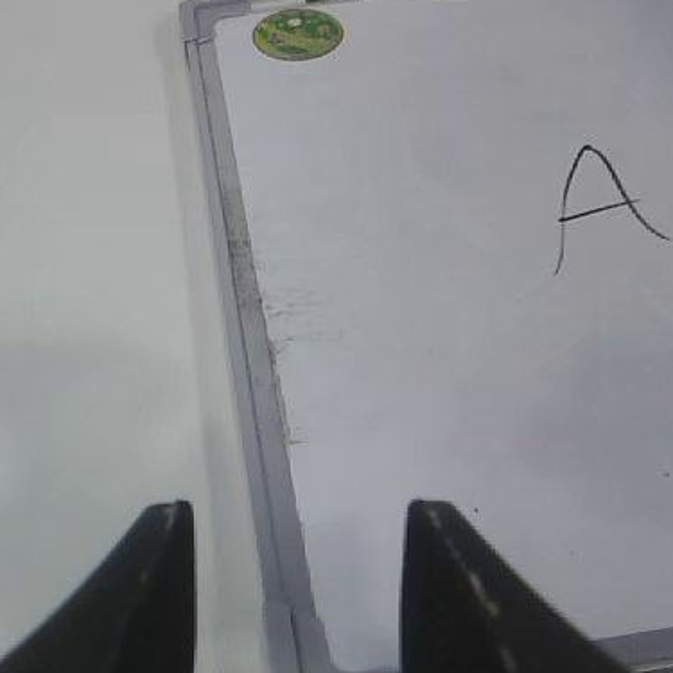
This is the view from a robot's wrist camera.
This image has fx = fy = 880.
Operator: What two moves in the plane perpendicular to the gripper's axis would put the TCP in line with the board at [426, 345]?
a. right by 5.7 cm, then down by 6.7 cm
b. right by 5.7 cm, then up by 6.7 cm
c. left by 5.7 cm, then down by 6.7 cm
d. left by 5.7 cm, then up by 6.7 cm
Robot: a
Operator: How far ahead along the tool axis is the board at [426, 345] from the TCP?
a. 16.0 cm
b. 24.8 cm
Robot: b
